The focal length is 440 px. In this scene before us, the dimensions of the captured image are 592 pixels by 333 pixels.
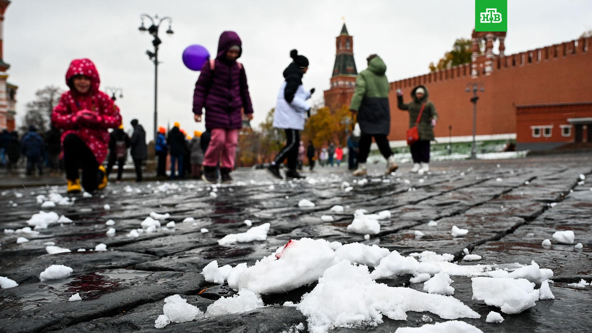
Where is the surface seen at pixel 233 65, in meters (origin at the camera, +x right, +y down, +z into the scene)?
(-0.97, -1.57, 6.90)

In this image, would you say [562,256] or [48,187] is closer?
[562,256]

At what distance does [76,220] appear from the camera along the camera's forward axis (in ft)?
11.2

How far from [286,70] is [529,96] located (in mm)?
32157

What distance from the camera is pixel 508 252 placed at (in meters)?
1.83

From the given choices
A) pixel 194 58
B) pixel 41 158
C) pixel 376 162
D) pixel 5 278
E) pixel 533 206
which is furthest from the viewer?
pixel 376 162

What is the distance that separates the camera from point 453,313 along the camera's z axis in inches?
43.8

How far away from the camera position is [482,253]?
6.02ft

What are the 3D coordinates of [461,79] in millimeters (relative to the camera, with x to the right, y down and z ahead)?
(14319, -7540, 38500)

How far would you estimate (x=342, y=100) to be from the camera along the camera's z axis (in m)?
66.9

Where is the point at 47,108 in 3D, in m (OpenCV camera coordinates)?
(-27.66, -6.50, 49.47)

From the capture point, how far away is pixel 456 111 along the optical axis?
128 feet

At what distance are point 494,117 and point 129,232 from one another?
37643 mm

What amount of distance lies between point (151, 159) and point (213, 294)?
77.8 ft

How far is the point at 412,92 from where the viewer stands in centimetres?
973

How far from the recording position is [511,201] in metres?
3.58

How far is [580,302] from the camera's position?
1.19 m

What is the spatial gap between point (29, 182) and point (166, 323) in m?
12.2

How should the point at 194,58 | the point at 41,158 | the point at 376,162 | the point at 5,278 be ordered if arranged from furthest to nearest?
the point at 376,162 → the point at 41,158 → the point at 194,58 → the point at 5,278

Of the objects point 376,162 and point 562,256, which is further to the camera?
point 376,162

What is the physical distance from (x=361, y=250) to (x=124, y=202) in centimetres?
382

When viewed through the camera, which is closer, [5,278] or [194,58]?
[5,278]

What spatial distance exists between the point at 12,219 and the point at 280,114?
4.70 m
